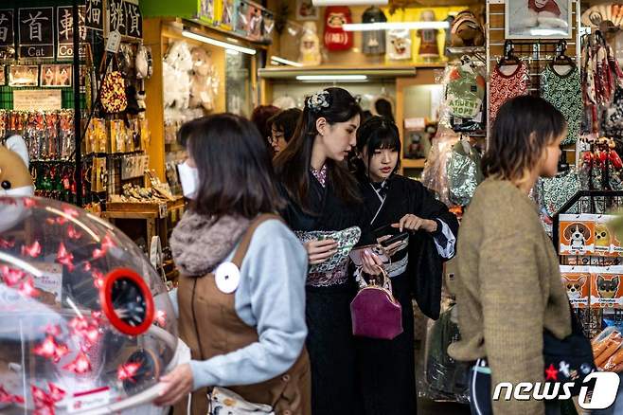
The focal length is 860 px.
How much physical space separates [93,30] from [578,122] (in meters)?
2.94

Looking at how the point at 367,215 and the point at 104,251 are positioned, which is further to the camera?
the point at 367,215

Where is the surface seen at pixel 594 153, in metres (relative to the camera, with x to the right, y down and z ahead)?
(1.67, -0.32, 5.07)

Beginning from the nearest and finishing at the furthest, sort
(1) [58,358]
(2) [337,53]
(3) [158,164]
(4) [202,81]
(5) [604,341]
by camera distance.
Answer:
(1) [58,358] → (5) [604,341] → (3) [158,164] → (4) [202,81] → (2) [337,53]

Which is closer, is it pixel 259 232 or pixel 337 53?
pixel 259 232

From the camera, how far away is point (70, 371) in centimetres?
211

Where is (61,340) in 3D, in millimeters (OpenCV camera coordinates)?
(-624, 332, 2133)

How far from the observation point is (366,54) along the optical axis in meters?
9.95

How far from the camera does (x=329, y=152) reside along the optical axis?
11.4 feet

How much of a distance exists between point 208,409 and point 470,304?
822mm

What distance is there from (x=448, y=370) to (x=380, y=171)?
1410 millimetres

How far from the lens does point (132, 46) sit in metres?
5.98

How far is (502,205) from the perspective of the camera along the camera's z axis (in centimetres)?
237

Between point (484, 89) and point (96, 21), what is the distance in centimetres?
240

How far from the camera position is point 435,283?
4113 mm

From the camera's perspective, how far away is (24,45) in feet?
17.4

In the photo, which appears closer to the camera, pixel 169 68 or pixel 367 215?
pixel 367 215

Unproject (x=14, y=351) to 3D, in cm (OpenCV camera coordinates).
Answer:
(-75, 37, 217)

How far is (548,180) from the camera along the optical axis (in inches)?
186

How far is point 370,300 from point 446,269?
5.43ft

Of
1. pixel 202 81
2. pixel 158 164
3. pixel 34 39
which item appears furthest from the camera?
pixel 202 81

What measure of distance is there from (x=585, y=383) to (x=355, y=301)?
1.05 m

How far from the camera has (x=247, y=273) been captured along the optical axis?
2223 millimetres
